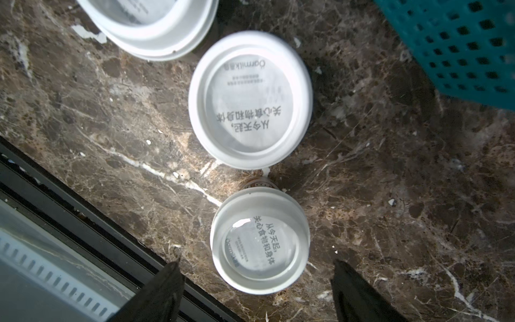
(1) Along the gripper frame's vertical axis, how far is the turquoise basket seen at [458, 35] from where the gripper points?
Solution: 4.1in up
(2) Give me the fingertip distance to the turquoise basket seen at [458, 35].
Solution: 6.7in
